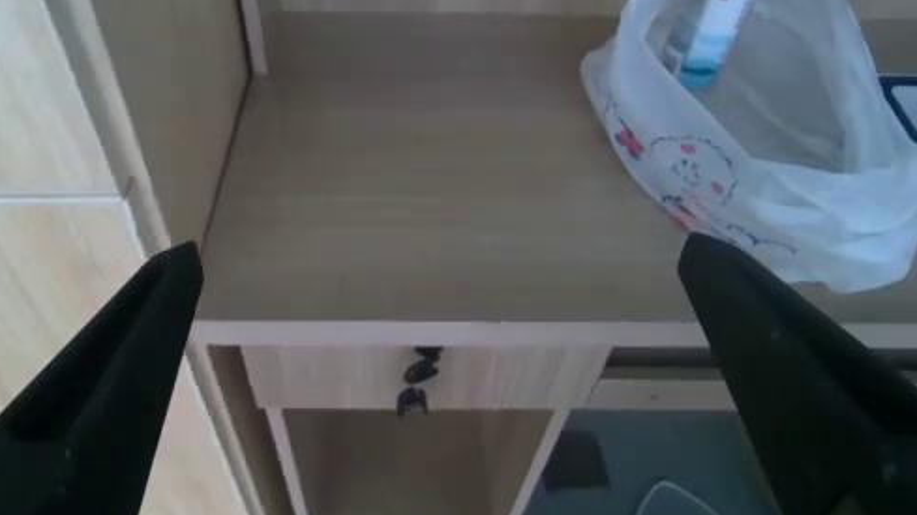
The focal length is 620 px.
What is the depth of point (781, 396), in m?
0.097
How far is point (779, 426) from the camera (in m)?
0.098
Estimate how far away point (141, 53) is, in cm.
35.7
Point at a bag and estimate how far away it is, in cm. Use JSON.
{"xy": [756, 124], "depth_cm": 57.6}
